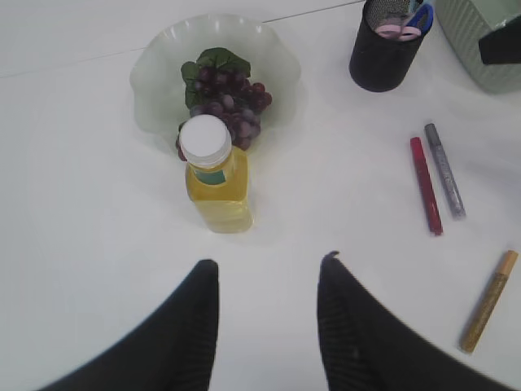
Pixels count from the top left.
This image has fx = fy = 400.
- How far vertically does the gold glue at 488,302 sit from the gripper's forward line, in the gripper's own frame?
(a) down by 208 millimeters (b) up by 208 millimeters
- a
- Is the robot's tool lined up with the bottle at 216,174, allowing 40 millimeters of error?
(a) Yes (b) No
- b
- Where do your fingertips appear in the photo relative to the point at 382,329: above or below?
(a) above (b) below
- a
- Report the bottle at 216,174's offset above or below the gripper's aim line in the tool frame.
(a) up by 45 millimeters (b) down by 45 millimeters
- b
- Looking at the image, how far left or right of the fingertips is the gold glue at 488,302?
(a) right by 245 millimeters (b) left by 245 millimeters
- a
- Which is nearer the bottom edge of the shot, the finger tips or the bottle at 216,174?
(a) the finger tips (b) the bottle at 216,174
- a
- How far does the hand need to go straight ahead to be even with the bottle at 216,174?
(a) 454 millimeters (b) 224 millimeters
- b
